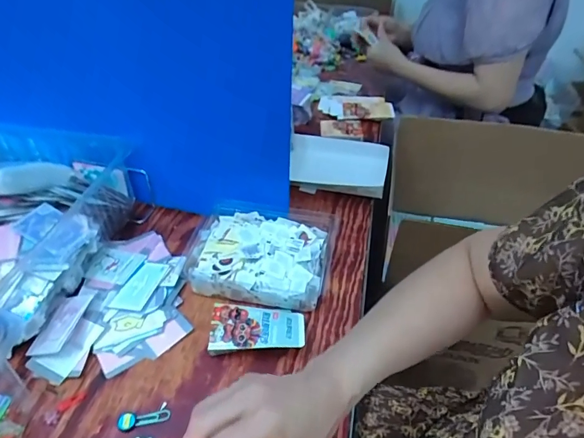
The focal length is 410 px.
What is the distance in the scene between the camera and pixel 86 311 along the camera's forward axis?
22.07 inches

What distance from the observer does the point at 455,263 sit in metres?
0.40

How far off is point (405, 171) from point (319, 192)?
0.27 m

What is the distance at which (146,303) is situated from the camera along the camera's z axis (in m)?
0.57

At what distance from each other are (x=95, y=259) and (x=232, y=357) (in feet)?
0.96

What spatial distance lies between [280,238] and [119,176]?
302 mm

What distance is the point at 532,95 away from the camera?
99.3 cm

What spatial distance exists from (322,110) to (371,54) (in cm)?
43.4

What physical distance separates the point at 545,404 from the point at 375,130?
2.814 feet

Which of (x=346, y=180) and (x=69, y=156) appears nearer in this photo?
(x=69, y=156)

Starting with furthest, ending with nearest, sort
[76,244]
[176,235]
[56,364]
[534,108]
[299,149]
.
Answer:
[534,108], [299,149], [176,235], [76,244], [56,364]

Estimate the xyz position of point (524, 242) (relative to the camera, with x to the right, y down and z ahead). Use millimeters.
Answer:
(184, 19, 324)

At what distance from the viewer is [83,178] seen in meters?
0.71

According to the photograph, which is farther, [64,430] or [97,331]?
[97,331]

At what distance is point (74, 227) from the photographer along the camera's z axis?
0.61m

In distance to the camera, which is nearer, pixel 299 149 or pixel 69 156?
pixel 69 156

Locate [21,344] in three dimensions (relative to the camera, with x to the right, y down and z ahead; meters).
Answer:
(-0.350, 0.162, 0.529)

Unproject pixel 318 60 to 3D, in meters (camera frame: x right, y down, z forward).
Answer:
(0.094, -0.557, 1.436)

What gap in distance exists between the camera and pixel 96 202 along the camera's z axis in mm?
627

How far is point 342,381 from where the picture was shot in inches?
13.20

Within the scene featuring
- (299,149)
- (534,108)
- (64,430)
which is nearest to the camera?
(64,430)

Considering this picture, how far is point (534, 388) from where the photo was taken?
246mm

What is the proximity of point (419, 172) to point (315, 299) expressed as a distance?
1.715ft
